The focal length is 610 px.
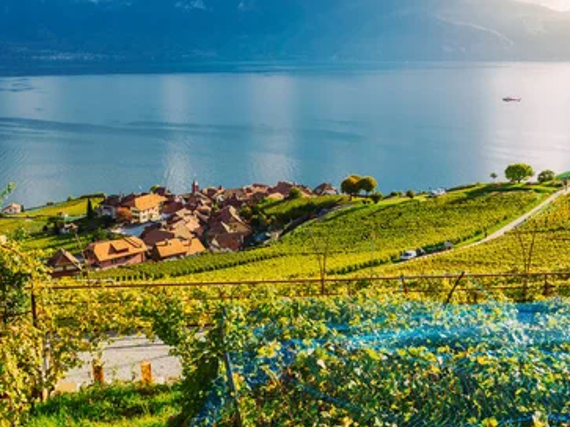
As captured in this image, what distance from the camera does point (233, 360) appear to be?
5.93 meters

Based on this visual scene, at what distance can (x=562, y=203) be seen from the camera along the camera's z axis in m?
51.3

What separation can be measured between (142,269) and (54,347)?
127ft

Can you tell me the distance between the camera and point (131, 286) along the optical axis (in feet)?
40.2

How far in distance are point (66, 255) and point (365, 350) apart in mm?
41655

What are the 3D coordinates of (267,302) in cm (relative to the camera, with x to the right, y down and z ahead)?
(-21, 104, 714)

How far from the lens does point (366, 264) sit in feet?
112

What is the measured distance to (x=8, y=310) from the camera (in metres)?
7.21

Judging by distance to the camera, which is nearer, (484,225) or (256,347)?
(256,347)

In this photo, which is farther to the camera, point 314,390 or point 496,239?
point 496,239

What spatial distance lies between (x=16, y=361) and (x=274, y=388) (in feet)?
9.74

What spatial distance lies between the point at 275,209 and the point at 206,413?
60.2 metres

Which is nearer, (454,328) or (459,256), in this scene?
(454,328)

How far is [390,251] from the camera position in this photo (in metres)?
38.2

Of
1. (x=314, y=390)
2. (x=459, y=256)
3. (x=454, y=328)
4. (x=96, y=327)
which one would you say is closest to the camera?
(x=314, y=390)

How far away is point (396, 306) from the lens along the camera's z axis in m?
7.57

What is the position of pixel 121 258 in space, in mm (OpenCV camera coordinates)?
(-14318, 3925, 52932)

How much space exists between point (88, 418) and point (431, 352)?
4.30 meters

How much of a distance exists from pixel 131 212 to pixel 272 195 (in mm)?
16821

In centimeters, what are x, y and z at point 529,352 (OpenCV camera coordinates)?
(230, 131, 585)

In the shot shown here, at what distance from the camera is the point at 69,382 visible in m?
8.89

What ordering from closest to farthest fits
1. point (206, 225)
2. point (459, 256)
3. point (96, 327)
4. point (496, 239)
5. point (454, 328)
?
point (454, 328)
point (96, 327)
point (459, 256)
point (496, 239)
point (206, 225)

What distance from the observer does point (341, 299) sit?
7.58 metres
